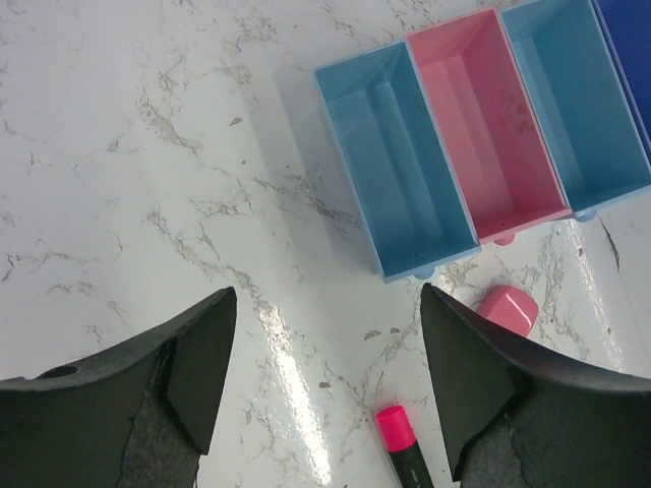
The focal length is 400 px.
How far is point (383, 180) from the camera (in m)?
0.36
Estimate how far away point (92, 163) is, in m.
0.35
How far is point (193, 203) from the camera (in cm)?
35.6
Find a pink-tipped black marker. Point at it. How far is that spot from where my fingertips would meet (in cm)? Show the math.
Where the fingertips would meet: at (326, 295), depth ≈ 14.9 cm
Pink-tipped black marker: at (399, 436), depth ≈ 34.2 cm
Ahead = object depth - fingertip depth = 34.2 - 14.9 = 19.3 cm
Right of the fingertips ≈ 6.0 cm
Down from the fingertips ≈ 14.7 cm
Straight-line distance = √(ahead² + right² + down²) = √(19.3² + 6.0² + 14.7²) = 25.0 cm
